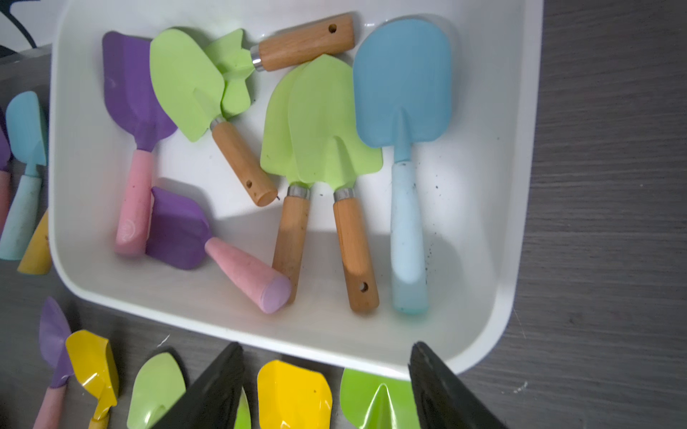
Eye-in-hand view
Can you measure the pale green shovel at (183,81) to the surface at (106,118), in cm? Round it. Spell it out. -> Nine centimetres.
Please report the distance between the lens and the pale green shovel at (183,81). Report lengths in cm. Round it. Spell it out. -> Twenty-two centimetres.
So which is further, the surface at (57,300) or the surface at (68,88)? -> The surface at (57,300).
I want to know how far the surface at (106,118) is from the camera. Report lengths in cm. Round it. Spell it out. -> Twenty-three centimetres.
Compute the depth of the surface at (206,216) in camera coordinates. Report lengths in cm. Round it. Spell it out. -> Twenty-four centimetres.
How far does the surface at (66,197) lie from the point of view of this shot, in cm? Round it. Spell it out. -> Twenty-one centimetres.
